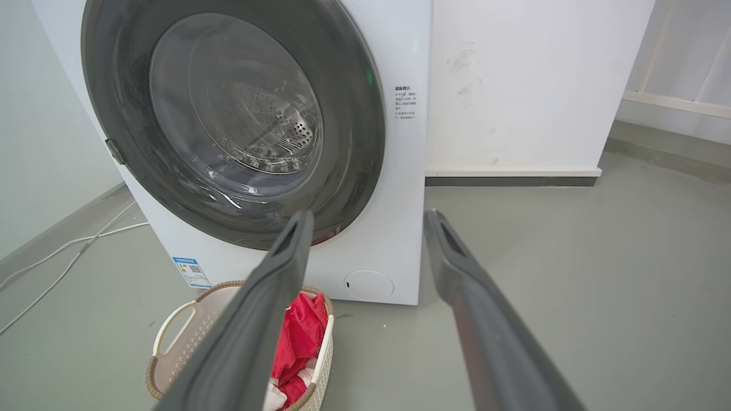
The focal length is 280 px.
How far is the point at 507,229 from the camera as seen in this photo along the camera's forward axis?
2.926ft

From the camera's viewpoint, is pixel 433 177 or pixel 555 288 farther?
pixel 433 177

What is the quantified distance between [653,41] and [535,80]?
72.0cm

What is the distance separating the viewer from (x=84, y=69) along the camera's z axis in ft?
1.36

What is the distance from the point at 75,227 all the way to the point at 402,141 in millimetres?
1366

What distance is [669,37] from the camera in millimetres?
1046

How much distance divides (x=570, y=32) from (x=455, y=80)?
34.4 centimetres

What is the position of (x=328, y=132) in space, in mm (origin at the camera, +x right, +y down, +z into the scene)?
(-50, -102, 415)

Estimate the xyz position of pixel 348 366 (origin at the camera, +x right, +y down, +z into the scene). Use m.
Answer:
(-0.030, 0.344, 0.585)

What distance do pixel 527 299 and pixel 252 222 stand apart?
0.66 m

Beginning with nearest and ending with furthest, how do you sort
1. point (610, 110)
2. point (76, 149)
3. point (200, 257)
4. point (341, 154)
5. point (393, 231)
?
point (341, 154) < point (393, 231) < point (200, 257) < point (610, 110) < point (76, 149)

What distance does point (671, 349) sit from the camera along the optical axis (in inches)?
21.22

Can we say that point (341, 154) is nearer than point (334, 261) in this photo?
Yes

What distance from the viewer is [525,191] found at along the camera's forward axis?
41.40 inches

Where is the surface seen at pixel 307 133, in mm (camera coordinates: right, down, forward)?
(-98, -122, 506)

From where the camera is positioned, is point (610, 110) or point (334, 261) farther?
point (610, 110)

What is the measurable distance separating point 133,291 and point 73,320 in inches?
6.12

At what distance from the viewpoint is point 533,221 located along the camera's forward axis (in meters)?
0.91

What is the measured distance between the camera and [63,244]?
102.5 centimetres

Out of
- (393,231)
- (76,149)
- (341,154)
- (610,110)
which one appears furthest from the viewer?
(76,149)

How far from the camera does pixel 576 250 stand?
791mm

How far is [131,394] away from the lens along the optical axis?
1.846 ft

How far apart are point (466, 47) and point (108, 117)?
35.84 inches
